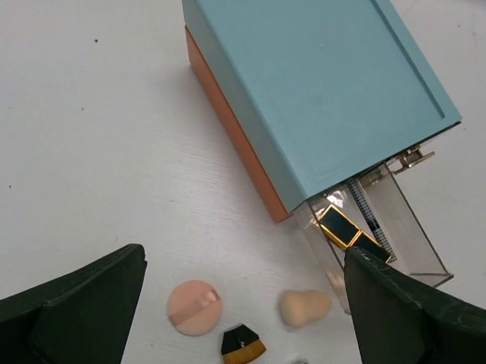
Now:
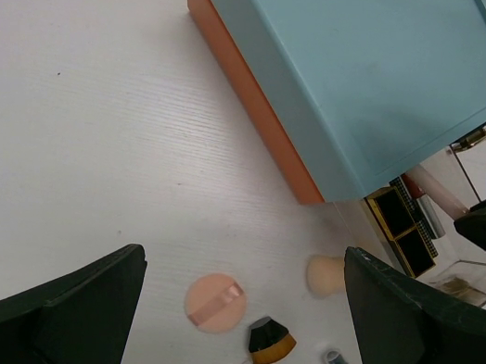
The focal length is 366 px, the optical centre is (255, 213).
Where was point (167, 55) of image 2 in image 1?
[170, 97]
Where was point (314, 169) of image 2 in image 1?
[277, 183]
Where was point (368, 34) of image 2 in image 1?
[314, 75]
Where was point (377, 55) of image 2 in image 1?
[321, 90]
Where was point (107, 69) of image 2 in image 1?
[120, 106]
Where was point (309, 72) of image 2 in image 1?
[265, 101]
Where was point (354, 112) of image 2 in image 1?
[301, 132]
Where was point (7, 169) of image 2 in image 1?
[31, 180]
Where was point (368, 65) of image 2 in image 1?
[314, 97]
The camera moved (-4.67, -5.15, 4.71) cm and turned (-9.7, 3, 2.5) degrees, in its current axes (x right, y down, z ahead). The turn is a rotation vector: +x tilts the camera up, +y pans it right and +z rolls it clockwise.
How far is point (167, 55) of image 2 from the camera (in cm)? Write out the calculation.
Match in image 1: (170, 97)
Lens distortion: small
With the camera's turn undone = (170, 97) rotated by (9.7, -3, -2.5) degrees = (136, 27)
Disparity in x = 136 - 167 = -31 px
Pixels from centre = 136 - 255 = -119 px
Depth = (focal length · move right - pixels from centre · move ahead) / disparity = (366 · (-4.67) - (-119) · 4.71) / (-31) = (-1709.22 - (-560.49)) / (-31) = -1148.73 / (-31) = 37.1 cm
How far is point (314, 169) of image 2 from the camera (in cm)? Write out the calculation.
Match in image 1: (277, 183)
Lens distortion: small
With the camera's turn undone = (277, 183) rotated by (9.7, -3, -2.5) degrees = (255, 119)
Disparity in x = 255 - 314 = -59 px
Pixels from centre = 255 - 255 = 0 px
Depth = (focal length · move right - pixels from centre · move ahead) / disparity = (366 · (-4.67) - 0 · 4.71) / (-59) = (-1709.22 - 0) / (-59) = -1709.22 / (-59) = 29.0 cm
